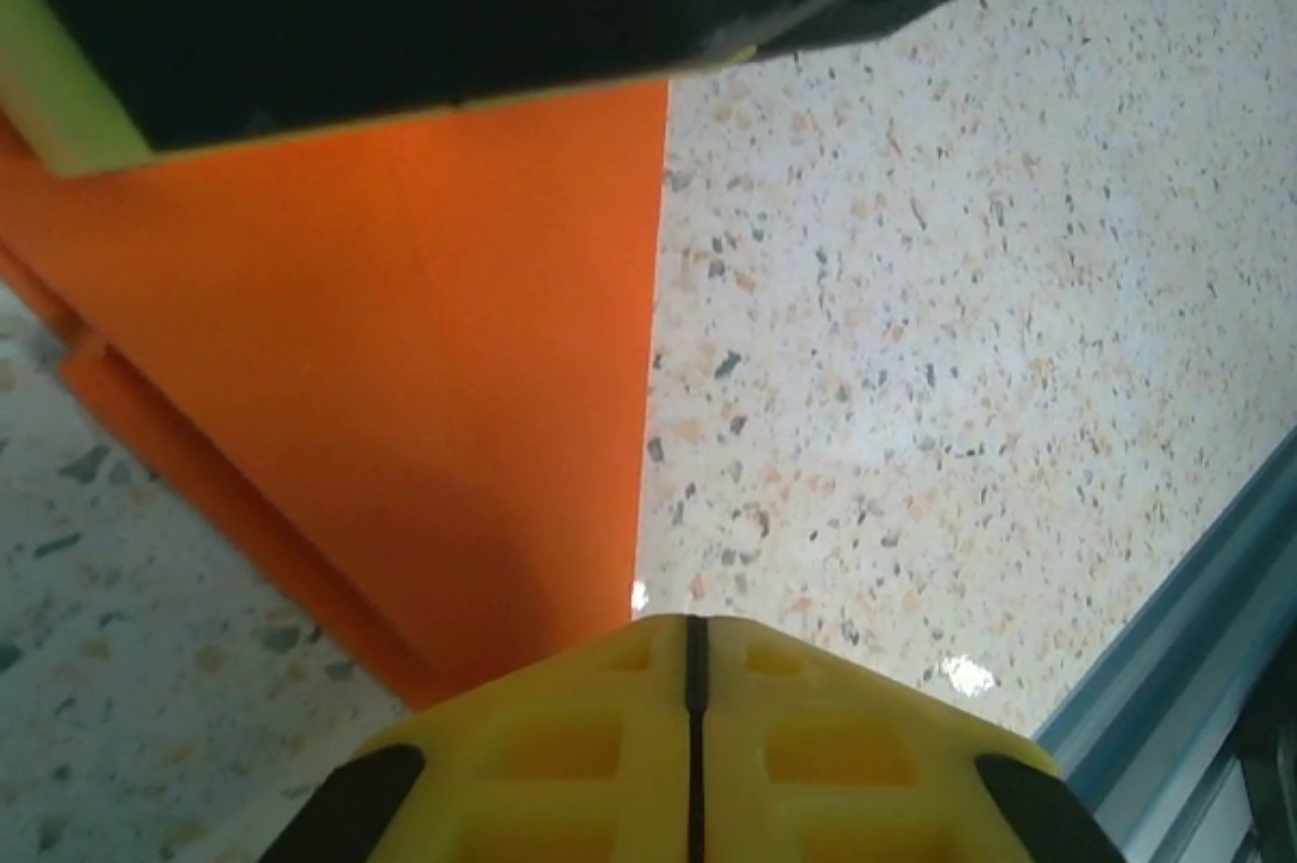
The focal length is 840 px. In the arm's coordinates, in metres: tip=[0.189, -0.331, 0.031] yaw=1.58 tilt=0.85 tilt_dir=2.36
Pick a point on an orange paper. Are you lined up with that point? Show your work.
Orange paper: pixel (370, 338)
Where the gripper would land if it went straight down: (597, 624)
Gap right in the picture ≈ -0.031 m
Gap up in the picture ≈ 0.036 m
Picture right, in the arm's axes = (cos(yaw), sin(yaw)) = (cos(1.58), sin(1.58)) = (-0.009, 1.000)
Picture up, in the arm's axes = (-sin(yaw), cos(yaw)) = (-1.000, -0.009)
Move = gap right * picture right + gap up * picture up = -0.031 * (-0.009, 1.000) + 0.036 * (-1.000, -0.009) = (-0.036, -0.031) m
New position = tip + move = (0.189, -0.331) + (-0.036, -0.031) = (0.153, -0.362) m
Distance to move = sqrt((-0.036)^2 + (-0.031)^2) = 0.048 m
Lined up (within 0.02 m)? 0.048 >= 0.02, so no
